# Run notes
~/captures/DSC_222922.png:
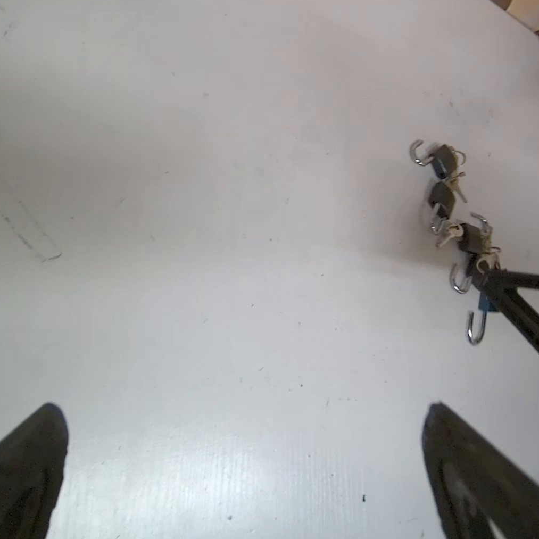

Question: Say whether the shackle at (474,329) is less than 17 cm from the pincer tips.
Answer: No.

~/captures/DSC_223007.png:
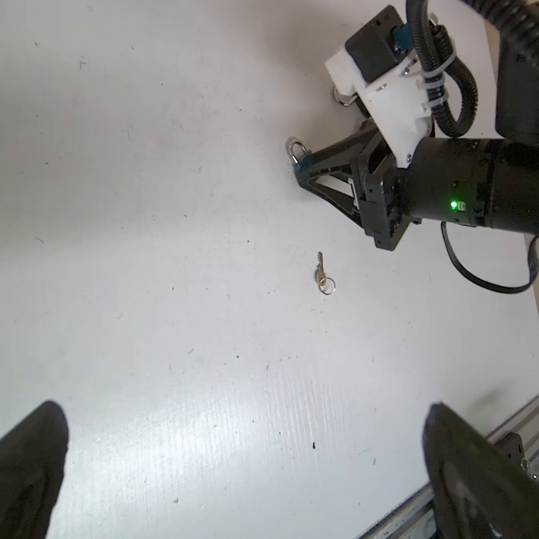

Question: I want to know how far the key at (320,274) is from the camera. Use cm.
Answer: Its depth is about 34.2 cm.

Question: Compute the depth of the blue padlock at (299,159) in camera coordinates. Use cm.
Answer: Close to 34.1 cm.

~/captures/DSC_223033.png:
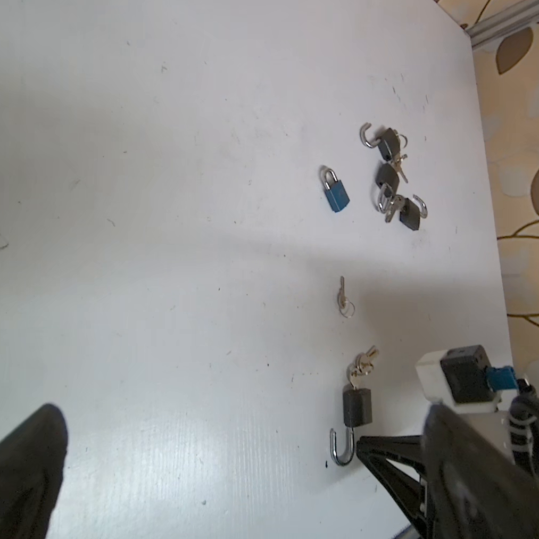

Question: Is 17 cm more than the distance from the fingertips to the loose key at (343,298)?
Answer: No.

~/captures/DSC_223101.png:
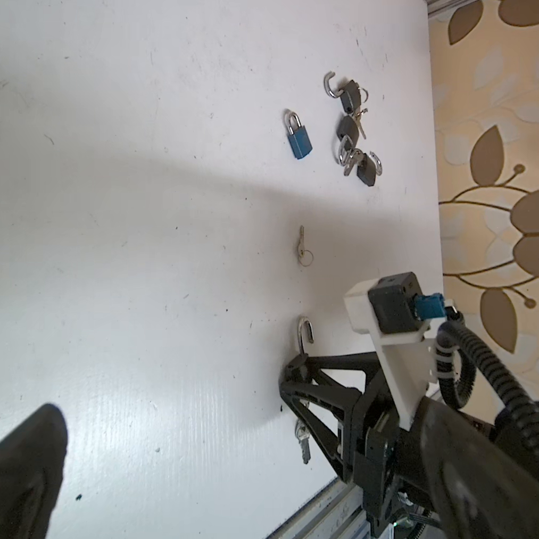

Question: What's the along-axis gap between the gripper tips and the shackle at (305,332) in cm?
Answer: Estimated 20.6 cm.

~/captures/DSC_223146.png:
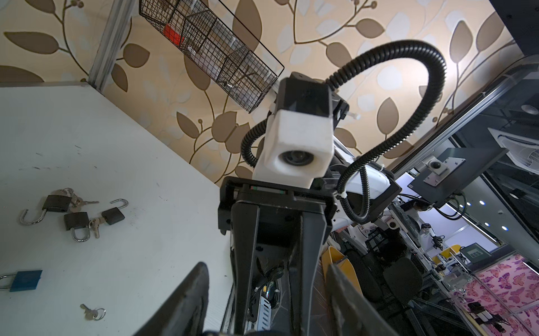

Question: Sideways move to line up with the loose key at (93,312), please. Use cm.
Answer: 28.0 cm left, approximately.

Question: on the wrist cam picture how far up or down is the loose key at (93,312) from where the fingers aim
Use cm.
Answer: You need 24.2 cm down.

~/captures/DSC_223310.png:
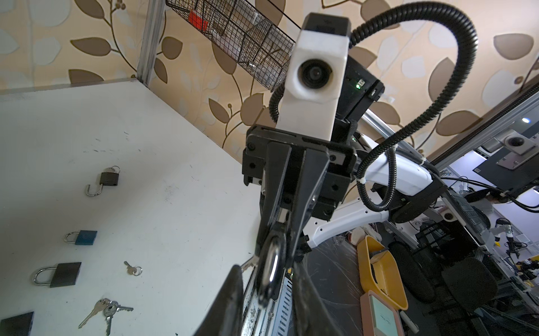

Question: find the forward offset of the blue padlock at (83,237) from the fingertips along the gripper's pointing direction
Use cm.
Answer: About 19.6 cm along the axis.

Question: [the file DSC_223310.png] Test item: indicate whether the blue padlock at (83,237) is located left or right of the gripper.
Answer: left

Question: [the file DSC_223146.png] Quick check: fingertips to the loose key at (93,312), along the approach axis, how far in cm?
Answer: The loose key at (93,312): 11.3 cm.

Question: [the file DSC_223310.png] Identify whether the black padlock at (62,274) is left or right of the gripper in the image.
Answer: Left for the black padlock at (62,274).

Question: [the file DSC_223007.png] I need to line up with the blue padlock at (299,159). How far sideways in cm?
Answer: I'd say 5.5 cm right.

